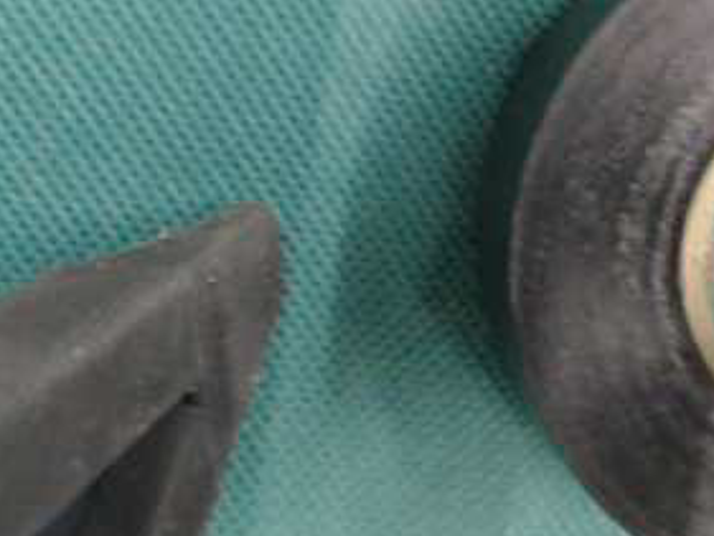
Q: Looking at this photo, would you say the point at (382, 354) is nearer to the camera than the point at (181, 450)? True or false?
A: false
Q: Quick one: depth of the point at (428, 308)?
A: ~6.6 in
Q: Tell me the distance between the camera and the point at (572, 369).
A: ~6.0 in
